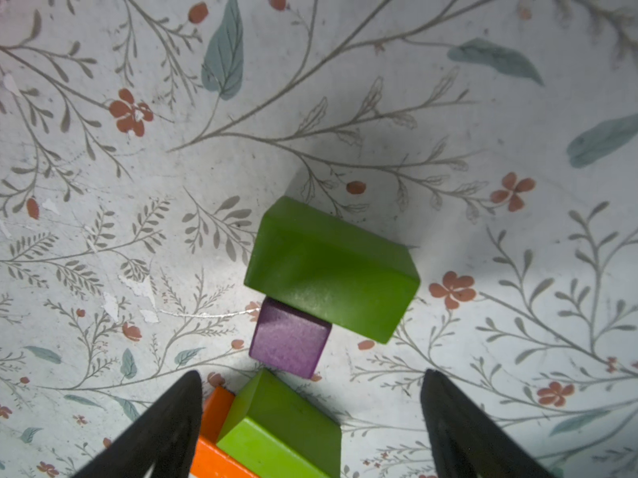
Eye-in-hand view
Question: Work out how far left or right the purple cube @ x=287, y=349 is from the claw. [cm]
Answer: Left: 1.3 cm.

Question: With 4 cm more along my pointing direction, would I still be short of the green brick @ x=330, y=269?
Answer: Nope.

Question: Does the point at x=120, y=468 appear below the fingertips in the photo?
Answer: Yep.

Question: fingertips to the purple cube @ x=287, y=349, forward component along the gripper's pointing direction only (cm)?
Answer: 1.8 cm.

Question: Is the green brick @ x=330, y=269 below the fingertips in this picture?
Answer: Nope.

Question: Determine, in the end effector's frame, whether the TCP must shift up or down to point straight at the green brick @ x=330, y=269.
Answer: Up.

